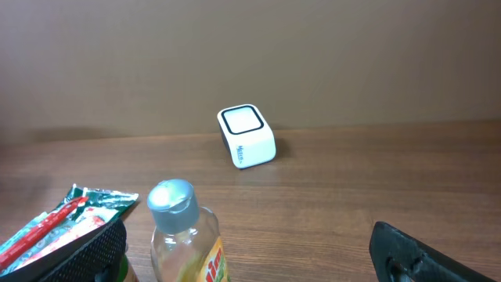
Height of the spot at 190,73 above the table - 6 inches
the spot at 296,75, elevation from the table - 5 inches
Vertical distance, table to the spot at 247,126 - 3 inches
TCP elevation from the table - 7 inches
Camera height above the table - 10 inches
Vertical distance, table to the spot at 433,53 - 6 inches
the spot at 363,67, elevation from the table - 5 inches
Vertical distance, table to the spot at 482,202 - 0 inches
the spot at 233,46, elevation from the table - 8 inches
